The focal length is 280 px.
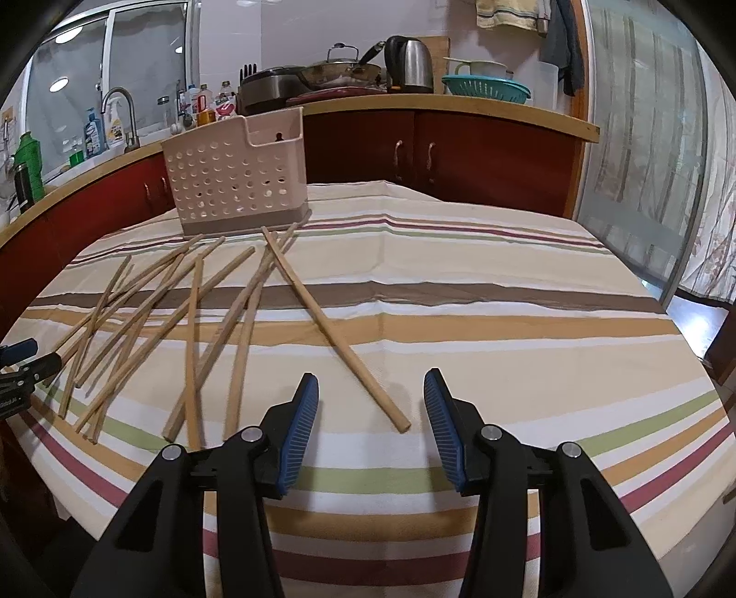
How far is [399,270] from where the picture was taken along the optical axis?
0.232 m

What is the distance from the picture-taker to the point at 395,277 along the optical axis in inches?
8.80

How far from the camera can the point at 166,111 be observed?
2.991 feet

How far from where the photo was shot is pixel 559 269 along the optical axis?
239mm

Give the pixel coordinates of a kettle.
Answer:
(410, 65)

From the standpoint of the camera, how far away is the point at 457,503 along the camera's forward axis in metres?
0.094

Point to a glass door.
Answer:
(644, 161)

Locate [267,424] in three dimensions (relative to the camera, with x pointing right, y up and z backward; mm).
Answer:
(-33, -37, -82)

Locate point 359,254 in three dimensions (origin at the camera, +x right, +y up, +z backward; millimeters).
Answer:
(-9, 51, -256)

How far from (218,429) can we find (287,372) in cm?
5.1

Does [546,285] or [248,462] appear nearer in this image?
[248,462]

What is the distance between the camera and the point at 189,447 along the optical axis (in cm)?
11.0

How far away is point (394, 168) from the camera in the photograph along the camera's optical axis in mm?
647

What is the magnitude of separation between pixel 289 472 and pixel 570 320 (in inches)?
8.47

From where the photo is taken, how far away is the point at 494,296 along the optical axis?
0.203 meters

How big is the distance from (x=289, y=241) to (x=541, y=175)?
1.749ft

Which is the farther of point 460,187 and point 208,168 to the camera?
point 460,187

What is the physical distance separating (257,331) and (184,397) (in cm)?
6.7

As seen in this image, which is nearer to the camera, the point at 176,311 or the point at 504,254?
the point at 176,311
